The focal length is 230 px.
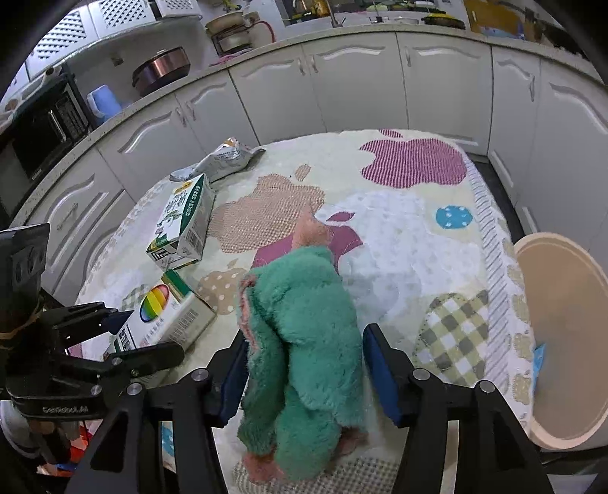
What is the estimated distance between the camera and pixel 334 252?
0.169 metres

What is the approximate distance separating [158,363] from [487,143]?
147.8cm

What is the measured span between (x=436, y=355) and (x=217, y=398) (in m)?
0.109

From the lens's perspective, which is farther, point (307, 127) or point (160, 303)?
point (307, 127)

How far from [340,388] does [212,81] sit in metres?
1.375

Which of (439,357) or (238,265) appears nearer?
(439,357)

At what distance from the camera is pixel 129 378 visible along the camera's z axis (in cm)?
10.0

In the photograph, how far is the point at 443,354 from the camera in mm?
107

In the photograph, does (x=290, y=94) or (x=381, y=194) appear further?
(x=290, y=94)

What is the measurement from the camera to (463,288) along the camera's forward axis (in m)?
0.124

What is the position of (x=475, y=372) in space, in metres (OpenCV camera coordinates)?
(0.093, 0.055, 0.094)

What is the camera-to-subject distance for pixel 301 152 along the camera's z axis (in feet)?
0.936

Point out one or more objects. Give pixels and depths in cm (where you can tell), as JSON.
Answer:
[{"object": "beige bin", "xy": [562, 334]}, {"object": "round table", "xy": [399, 236], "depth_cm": 16.2}]

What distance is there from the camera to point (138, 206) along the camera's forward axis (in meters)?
0.379

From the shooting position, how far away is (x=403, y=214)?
0.570 feet

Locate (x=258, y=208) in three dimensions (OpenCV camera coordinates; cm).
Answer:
(-4.8, -6.4, 23.1)

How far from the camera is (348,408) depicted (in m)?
0.084

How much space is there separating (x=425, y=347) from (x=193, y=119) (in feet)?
3.871
